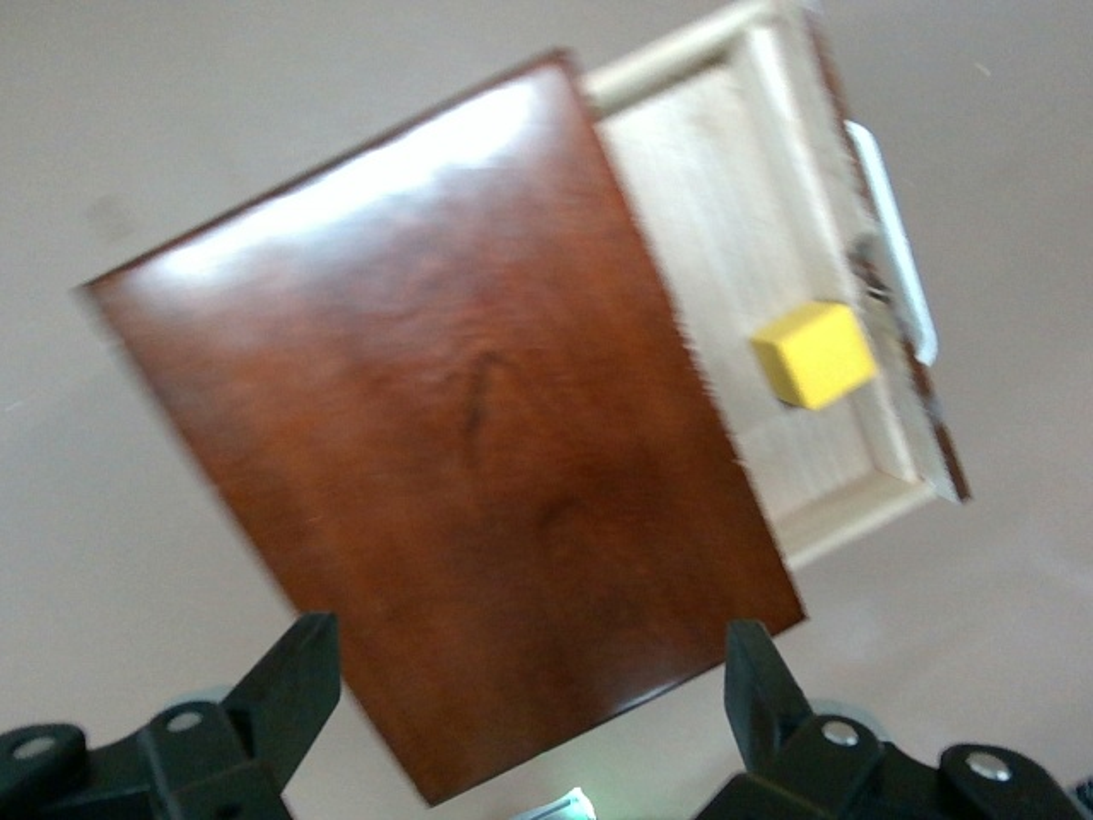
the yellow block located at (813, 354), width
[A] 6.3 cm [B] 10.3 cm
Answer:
A
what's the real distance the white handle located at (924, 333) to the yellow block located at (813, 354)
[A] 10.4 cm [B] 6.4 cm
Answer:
B
